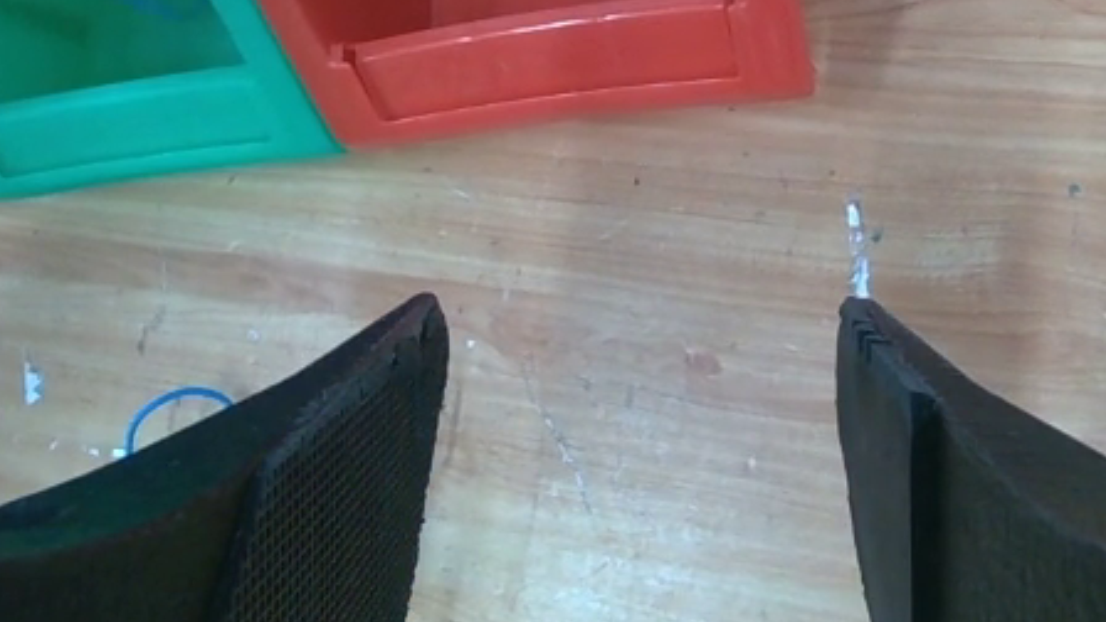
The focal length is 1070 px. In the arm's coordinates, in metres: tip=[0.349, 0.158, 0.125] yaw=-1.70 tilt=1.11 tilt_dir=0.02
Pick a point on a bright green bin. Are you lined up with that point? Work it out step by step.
Bright green bin: at (139, 104)
Going straight down, the gripper lands at: (798, 367)
Gap right in the picture ≈ -0.159 m
Gap up in the picture ≈ 0.066 m
Picture right, in the arm's axes = (cos(yaw), sin(yaw)) = (cos(-1.70), sin(-1.70)) = (-0.129, -0.992)
Picture up, in the arm's axes = (-sin(yaw), cos(yaw)) = (0.992, -0.129)
Move = gap right × picture right + gap up × picture up = -0.159 × (-0.129, -0.992) + 0.066 × (0.992, -0.129) = (0.086, 0.149) m
Goal = tip + move = (0.349, 0.158) + (0.086, 0.149) = (0.435, 0.307) m
Distance to move = √(0.086² + 0.149²) = 0.172 m
Lined up (within 0.02 m)? 0.172 ≥ 0.02, so no
